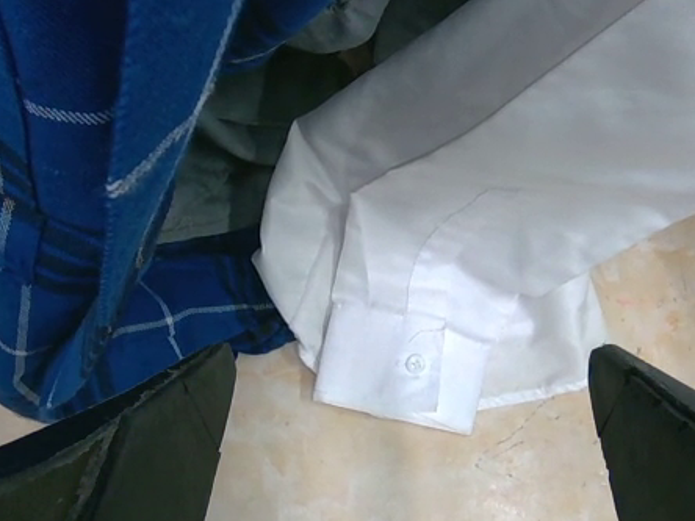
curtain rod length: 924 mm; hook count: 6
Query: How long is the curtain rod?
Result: 924 mm
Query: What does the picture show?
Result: It shows a white sleeve and a blue plaid garment on a pale surface, seen between two dark gripper fingers.
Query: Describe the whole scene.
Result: A white garment with a buttoned cuff lies next to a blue plaid one on a pale, beige surface. Some grey-green fabric shows between them. Two dark gripper fingers reach in from the lower left and lower right.
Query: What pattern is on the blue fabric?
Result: Plaid
